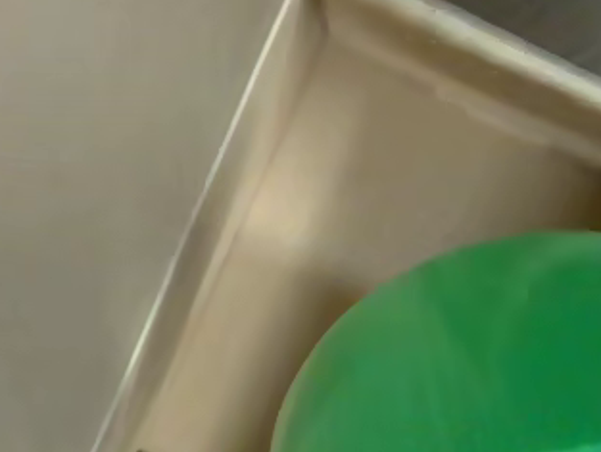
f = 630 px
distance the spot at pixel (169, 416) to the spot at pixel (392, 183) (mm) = 130
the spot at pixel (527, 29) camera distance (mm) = 218
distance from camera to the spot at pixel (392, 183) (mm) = 230
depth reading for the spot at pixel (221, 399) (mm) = 250
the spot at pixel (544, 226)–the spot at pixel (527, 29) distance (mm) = 69
